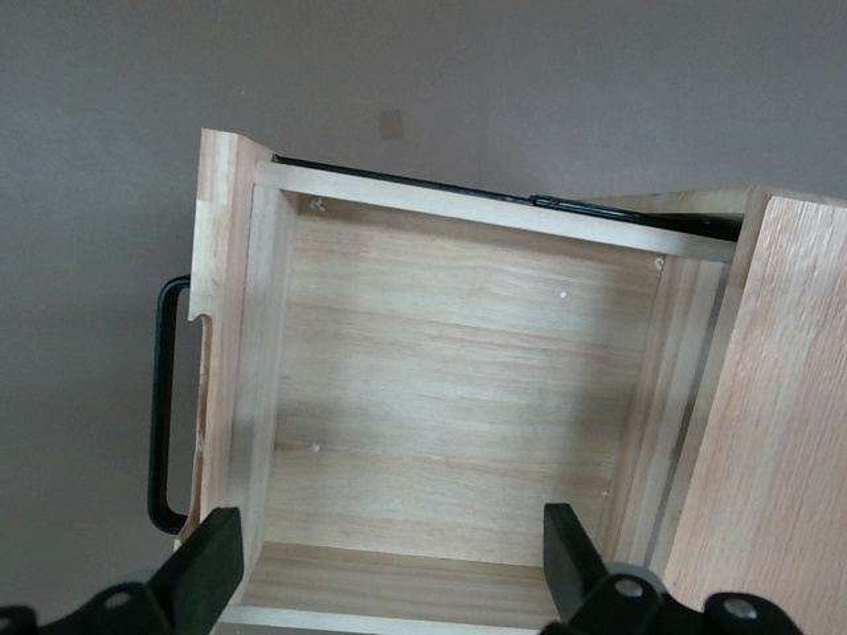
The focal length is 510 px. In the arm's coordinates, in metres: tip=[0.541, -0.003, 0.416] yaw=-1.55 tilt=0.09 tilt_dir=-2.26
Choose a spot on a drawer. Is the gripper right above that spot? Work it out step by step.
Drawer: pixel (437, 363)
Where the gripper would land: (388, 331)
Gap right in the image ≈ 0.035 m
Gap up in the image ≈ -0.025 m
Image right, in the arm's axes = (cos(yaw), sin(yaw)) = (cos(-1.55), sin(-1.55)) = (0.021, -1.000)
Image up, in the arm's axes = (-sin(yaw), cos(yaw)) = (1.000, 0.021)
Move = gap right · image right + gap up · image up = 0.035 · (0.021, -1.000) + (-0.025) · (1.000, 0.021) = (-0.024, -0.036) m
Goal = tip + move = (0.541, -0.003) + (-0.024, -0.036) = (0.517, -0.039) m
Length of the move = √((-0.024)² + (-0.036)²) = 0.043 m
Lined up (within 0.02 m)? 0.043 ≥ 0.02, so no
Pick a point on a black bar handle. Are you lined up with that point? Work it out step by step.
Black bar handle: pixel (166, 519)
Where the gripper would land: (388, 331)
Gap right in the image ≈ -0.148 m
Gap up in the image ≈ -0.109 m
Image right, in the arm's axes = (cos(yaw), sin(yaw)) = (cos(-1.55), sin(-1.55)) = (0.021, -1.000)
Image up, in the arm's axes = (-sin(yaw), cos(yaw)) = (1.000, 0.021)
Move = gap right · image right + gap up · image up = -0.148 · (0.021, -1.000) + (-0.109) · (1.000, 0.021) = (-0.112, 0.146) m
Goal = tip + move = (0.541, -0.003) + (-0.112, 0.146) = (0.429, 0.143) m
Length of the move = √((-0.112)² + 0.146²) = 0.184 m
Lined up (within 0.02 m)? 0.184 ≥ 0.02, so no
